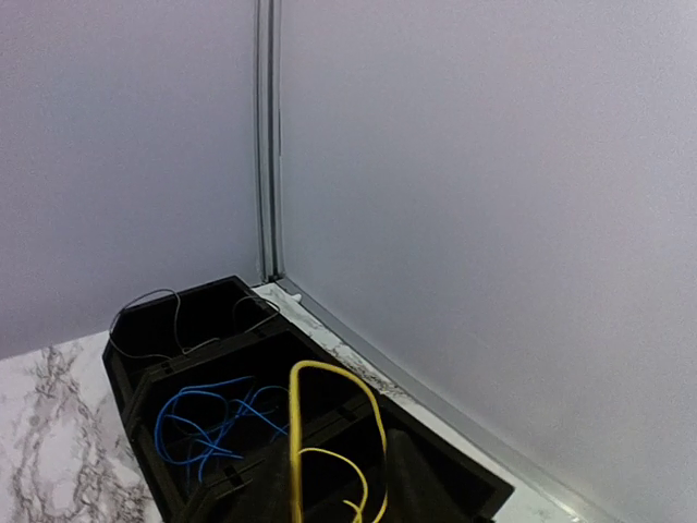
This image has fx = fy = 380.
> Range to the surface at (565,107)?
21.3 cm
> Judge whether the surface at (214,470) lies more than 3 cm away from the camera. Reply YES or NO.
YES
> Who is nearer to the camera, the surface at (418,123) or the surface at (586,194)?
the surface at (586,194)
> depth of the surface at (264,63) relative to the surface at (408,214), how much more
14.4 cm
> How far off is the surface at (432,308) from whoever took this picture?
36.8 cm
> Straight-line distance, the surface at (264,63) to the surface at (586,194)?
48.0 cm
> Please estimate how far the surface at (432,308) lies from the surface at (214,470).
32.1 cm
